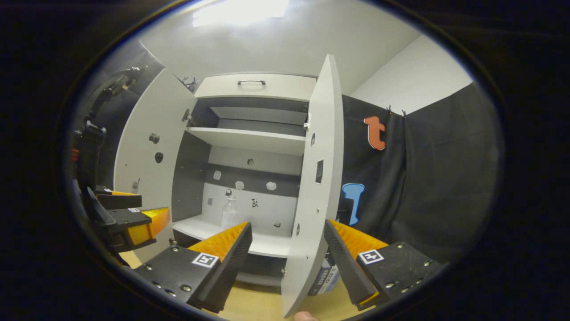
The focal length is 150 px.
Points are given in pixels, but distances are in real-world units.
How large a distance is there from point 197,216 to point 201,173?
256mm

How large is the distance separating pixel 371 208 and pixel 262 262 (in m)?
0.691

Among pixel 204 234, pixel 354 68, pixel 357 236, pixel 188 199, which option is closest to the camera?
pixel 357 236

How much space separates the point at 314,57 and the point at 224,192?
210.4 cm

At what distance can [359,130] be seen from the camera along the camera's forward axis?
800mm

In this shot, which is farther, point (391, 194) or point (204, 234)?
point (391, 194)

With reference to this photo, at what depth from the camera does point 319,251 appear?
156mm

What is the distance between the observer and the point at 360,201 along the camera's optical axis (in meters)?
0.740

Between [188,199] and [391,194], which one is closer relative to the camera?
[188,199]

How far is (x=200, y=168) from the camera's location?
620mm

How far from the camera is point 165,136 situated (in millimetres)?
344

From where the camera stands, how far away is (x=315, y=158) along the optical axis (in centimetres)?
26.9

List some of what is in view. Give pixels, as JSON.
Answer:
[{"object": "bottle", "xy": [230, 213]}]

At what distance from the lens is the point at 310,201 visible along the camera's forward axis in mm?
252

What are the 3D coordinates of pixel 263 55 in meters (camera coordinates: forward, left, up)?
(1.449, 0.309, 1.713)

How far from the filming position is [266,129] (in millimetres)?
734

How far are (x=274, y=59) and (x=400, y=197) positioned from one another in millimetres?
2288

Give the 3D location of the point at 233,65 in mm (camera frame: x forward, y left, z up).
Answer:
(1588, 806, 1705)
